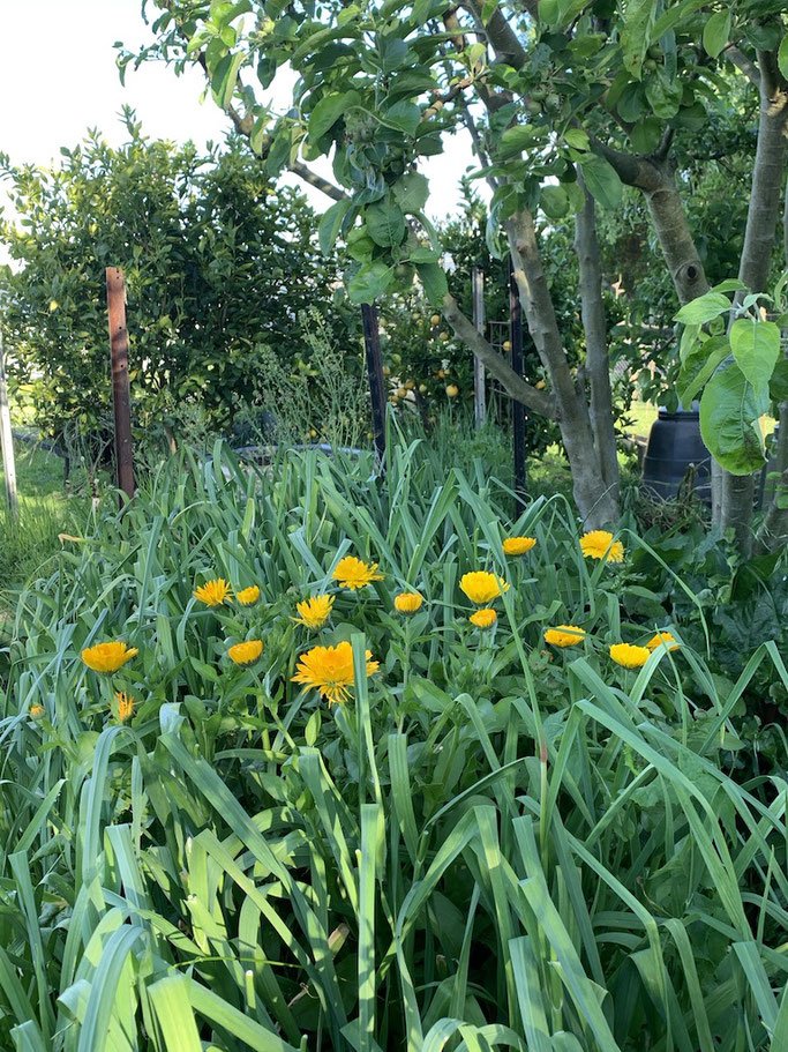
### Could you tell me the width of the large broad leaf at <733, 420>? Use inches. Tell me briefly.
Somewhere near 2.2 inches.

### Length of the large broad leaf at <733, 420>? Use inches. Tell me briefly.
Looks like 3.5 inches.

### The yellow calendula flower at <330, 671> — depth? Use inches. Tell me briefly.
Close to 46.8 inches.

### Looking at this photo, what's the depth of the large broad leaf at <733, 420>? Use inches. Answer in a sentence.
The large broad leaf at <733, 420> sits about 45.8 inches away.

